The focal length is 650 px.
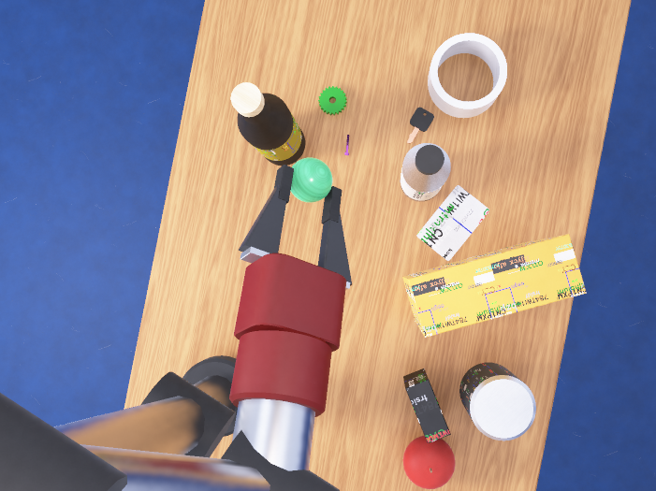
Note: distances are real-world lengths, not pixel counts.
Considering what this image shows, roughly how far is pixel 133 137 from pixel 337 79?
0.894 m

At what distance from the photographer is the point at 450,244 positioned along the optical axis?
2.779ft

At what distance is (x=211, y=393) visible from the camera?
74.6 cm

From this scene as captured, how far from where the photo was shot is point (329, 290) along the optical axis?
0.519m

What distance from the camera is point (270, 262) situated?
19.90 inches

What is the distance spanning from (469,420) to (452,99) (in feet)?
1.339

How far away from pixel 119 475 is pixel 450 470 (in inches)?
21.75

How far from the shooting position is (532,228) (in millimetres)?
840

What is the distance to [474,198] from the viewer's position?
2.777 ft

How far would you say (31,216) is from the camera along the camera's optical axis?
5.354 feet

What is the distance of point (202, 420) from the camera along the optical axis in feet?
2.160

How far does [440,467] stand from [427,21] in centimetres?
56.7

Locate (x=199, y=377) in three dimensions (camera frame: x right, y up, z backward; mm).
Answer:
(-163, -168, -835)

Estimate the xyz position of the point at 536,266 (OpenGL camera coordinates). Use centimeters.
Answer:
(20.2, -2.0, -62.9)

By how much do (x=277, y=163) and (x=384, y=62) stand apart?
7.64 inches

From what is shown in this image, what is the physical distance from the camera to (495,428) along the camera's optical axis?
2.386ft

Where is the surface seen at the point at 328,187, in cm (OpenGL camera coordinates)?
(0.1, 5.1, -57.5)

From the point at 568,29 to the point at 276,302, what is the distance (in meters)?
0.593
